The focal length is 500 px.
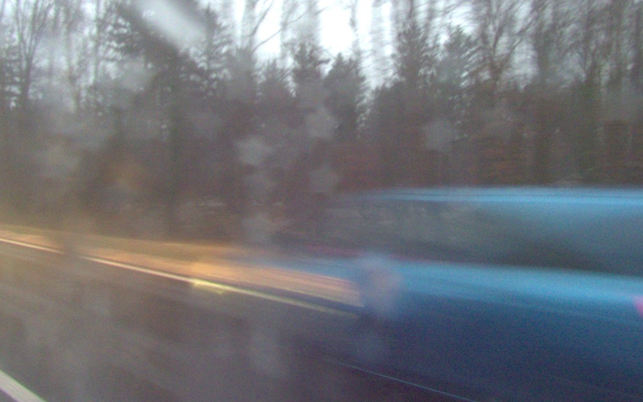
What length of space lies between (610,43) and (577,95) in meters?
6.64

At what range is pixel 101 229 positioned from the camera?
62.2ft

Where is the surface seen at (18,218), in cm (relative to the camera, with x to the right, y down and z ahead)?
(-1776, 101, 2808)

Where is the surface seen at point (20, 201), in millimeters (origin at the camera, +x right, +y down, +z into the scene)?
(-20769, -2, 32973)

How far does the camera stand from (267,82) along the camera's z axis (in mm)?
18255

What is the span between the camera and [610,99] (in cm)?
1343

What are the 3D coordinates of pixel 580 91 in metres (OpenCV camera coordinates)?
(9.80, -4.06, 19.25)

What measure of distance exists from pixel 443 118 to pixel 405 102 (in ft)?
15.3

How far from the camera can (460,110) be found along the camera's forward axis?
14595mm

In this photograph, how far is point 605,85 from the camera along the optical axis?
43.9 feet

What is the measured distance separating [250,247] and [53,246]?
17.7 ft

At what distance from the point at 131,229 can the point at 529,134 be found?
14057 mm

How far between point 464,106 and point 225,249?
8315 millimetres

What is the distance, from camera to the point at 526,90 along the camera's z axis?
1259cm

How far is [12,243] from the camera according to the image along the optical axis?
11.9m

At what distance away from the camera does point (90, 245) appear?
12.1 metres

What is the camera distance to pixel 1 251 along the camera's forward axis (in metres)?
10.4

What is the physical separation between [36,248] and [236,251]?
20.0ft
